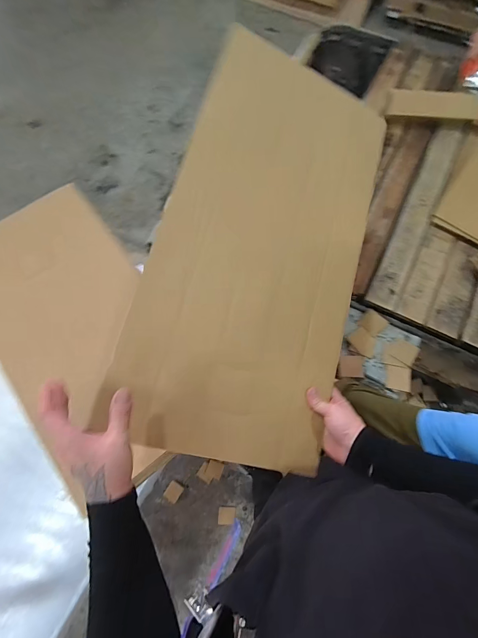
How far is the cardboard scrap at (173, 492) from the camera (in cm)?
123.4
